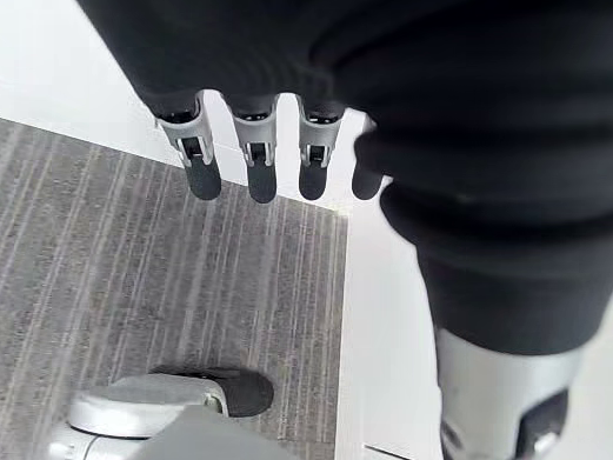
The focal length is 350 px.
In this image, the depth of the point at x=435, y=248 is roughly 69 mm.
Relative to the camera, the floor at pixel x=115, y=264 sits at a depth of 646 mm.
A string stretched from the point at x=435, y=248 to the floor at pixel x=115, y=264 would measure 683 mm.
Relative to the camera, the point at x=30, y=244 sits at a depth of 616 mm.
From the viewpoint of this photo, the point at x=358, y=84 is 67 mm away.
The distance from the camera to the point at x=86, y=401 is 268 mm.
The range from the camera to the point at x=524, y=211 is 59 mm.
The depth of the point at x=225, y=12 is 66 mm.
